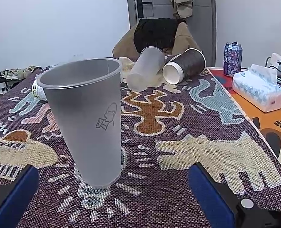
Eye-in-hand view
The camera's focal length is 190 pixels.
How far would I have to move to get from the woven cloth at (174,207) to the point at (148,7) in a straight line in millimetres? Number only.
Answer: 1842
please estimate depth for the point at (101,63)
Report lengths in millimetres. Number only.
Answer: 206
please estimate depth for the point at (231,160)
Report lengths in millimetres. Number only.
Answer: 260
Would you say the point at (176,15) lies more than 1000 millimetres from where the camera is?
Answer: Yes.
Estimate the camera's range to the frosted cup at (93,124). Report lengths in millimetres. Number only.
Answer: 172
How far from the camera would you say the woven cloth at (174,207) is in millimetres? Number only.
Answer: 204
How far are the point at (51,133) and the frosted cup at (93,124) from each other in millimetres? Number only.
Answer: 213
